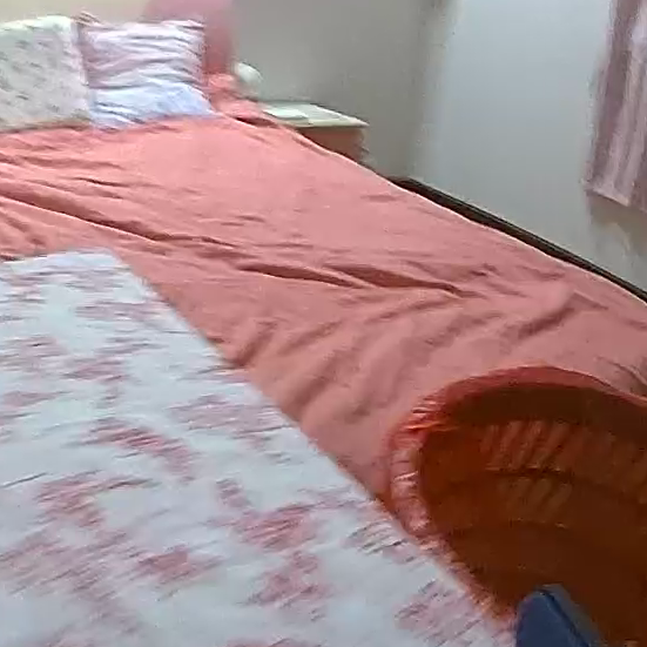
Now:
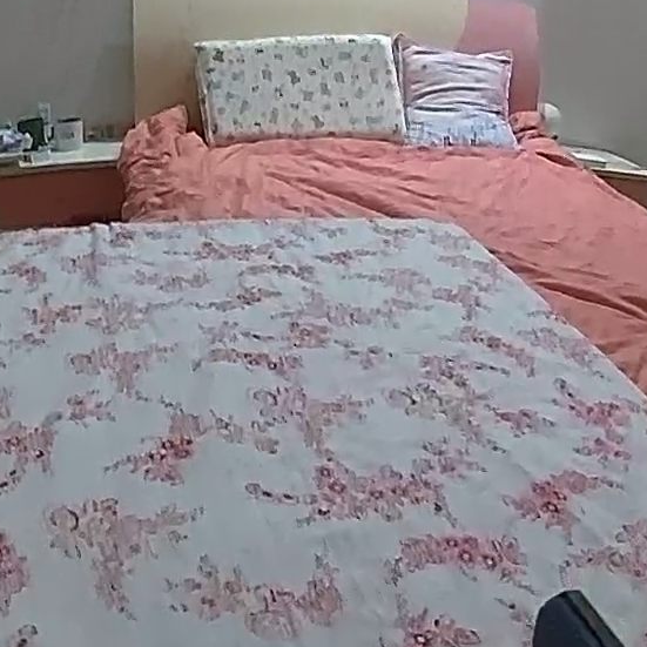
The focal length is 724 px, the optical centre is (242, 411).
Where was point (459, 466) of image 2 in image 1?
out of view
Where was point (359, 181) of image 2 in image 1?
[41, 178]
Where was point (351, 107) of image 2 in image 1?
[32, 98]
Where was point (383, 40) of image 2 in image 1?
[63, 22]
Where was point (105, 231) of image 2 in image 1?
out of view
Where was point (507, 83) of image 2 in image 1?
[199, 50]
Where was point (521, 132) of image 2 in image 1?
[216, 96]
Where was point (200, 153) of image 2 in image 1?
out of view
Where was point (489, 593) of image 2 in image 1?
out of view
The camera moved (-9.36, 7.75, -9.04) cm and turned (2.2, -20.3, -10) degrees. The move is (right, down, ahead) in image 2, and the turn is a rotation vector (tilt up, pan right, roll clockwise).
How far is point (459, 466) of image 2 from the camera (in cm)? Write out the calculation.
Match in image 1: out of view, so can't triangulate
Depth by eye ≈ 35.4 cm
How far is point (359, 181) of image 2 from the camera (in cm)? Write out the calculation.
Match in image 1: (41, 178)
Lens distortion: too large to triangulate
Depth by eye ≈ 180.4 cm
